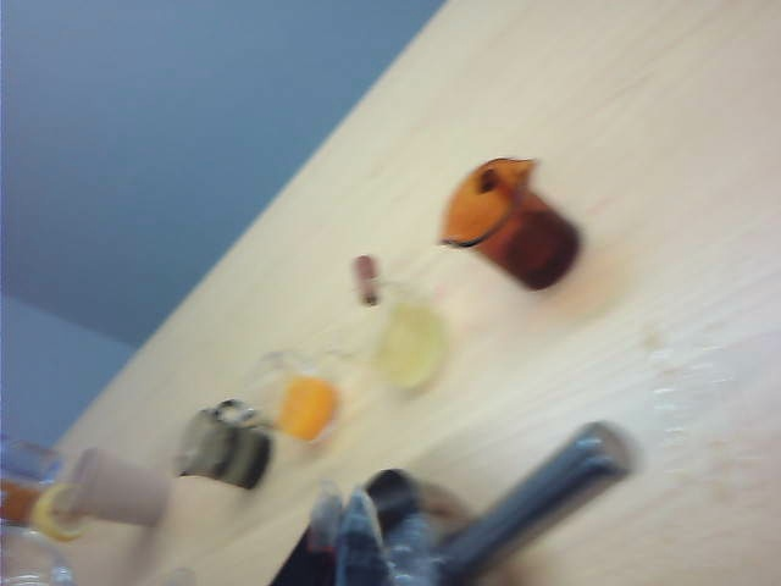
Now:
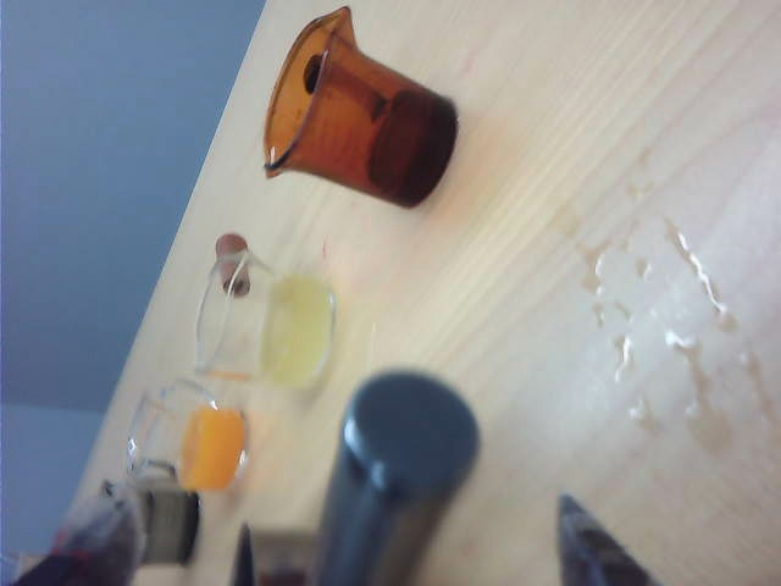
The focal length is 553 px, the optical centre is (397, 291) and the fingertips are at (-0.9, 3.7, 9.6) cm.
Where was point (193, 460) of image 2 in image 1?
[293, 413]
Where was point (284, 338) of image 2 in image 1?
[402, 348]
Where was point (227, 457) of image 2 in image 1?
[321, 418]
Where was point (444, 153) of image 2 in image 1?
[567, 263]
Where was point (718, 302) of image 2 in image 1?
[746, 423]
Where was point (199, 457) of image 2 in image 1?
[299, 412]
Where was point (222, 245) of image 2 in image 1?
[359, 265]
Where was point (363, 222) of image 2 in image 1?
[481, 283]
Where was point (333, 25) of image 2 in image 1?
[520, 168]
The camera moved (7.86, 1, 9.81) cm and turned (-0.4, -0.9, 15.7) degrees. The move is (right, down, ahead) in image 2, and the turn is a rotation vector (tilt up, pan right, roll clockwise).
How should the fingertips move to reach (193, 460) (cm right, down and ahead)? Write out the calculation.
Same point in image 1: (293, 413)
Lens distortion: small
Corrected for the turn = (293, 413) rotated by (0.4, 0.9, -15.7) degrees = (338, 431)
Parallax in x = 338 − 193 = 145 px
Pixels from centre = 338 − 397 = -59 px
Depth = (focal length × move right − pixels from centre × move ahead) / parallax = (553 × 7.86 − (-59) × 9.81) / 145 = (4346.58 − (-578.79)) / 145 = 4925.37 / 145 = 34.0 cm
Right of the camera ≈ -12.4 cm
Down from the camera ≈ 10.3 cm
Offset = (right, down, depth) − fingertips = (-12.4, 10.3, 34.0) − (-0.9, 3.7, 9.6) = (-11.5, 6.6, 24.4) cm
Between the fingers? no
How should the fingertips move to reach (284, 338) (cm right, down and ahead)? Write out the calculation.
Same point in image 1: (402, 348)
Lens distortion: small
Corrected for the turn = (402, 348) rotated by (0.4, 0.9, -15.7) degrees = (425, 340)
Parallax in x = 425 − 284 = 141 px
Pixels from centre = 425 − 397 = 28 px
Depth = (focal length × move right − pixels from centre × move ahead) / parallax = (553 × 7.86 − 28 × 9.81) / 141 = (4346.58 − 274.68) / 141 = 4071.9 / 141 = 28.9 cm
Right of the camera = (x − centre x) × depth / focal length = (284 − 397) × 28.9 / 553 = -5.9 cm
Down from the camera = (y − centre y) × depth / focal length = (338 − 291) × 28.9 / 553 = 2.5 cm
Offset = (right, down, depth) − fingertips = (-5.9, 2.5, 28.9) − (-0.9, 3.7, 9.6) = (-5.0, -1.2, 19.3) cm
Between the fingers? no
